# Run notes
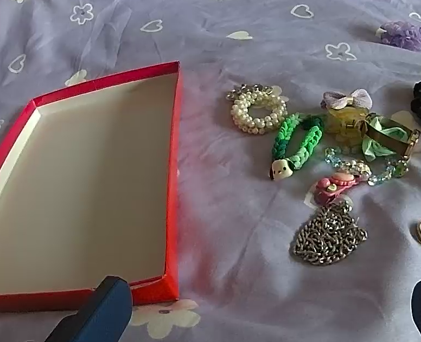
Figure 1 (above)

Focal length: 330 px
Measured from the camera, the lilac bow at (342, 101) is 28.9 cm away.
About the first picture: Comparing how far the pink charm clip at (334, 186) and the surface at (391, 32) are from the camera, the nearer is the pink charm clip at (334, 186).
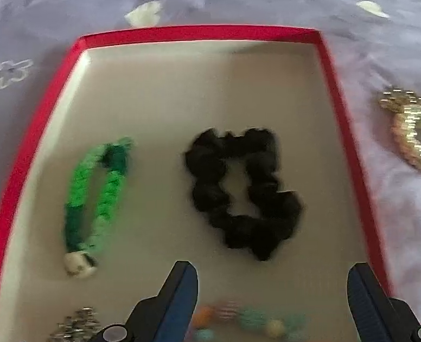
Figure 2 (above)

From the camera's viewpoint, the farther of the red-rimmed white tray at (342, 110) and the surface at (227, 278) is the red-rimmed white tray at (342, 110).
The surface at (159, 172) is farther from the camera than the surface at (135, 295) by 4.4 cm.
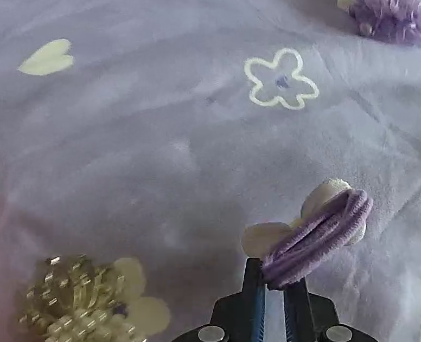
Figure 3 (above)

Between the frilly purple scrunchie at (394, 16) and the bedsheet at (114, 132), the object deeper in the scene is the frilly purple scrunchie.
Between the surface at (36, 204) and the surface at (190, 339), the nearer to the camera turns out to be the surface at (190, 339).
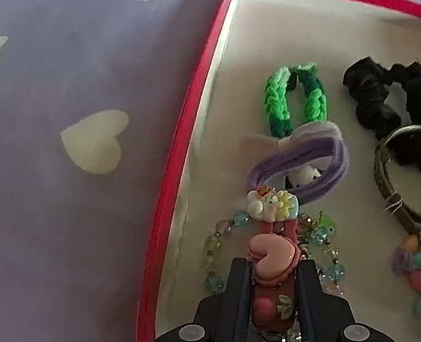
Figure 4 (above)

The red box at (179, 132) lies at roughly 15.3 cm from the camera.
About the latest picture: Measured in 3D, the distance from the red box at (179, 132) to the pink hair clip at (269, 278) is 7.7 cm.
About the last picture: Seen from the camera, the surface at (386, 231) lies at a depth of 14.7 cm.
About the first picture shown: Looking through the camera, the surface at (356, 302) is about 16.0 cm away.
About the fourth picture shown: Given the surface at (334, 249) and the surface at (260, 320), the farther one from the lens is the surface at (334, 249).
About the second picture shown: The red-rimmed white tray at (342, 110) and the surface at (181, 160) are 10.9 cm apart.
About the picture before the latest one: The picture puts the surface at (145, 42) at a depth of 19.3 cm.
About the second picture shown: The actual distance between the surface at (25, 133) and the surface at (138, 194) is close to 10.9 cm.
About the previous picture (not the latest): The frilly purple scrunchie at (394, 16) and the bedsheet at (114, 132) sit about 20.6 cm from each other.
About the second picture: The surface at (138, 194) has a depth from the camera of 20.3 cm.
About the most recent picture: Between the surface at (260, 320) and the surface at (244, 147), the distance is 9.0 cm.
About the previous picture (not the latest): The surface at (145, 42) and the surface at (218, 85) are 5.8 cm apart.
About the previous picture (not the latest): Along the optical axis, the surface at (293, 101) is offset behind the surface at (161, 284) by 4.5 cm.
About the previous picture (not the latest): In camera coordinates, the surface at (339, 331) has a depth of 7.1 cm.
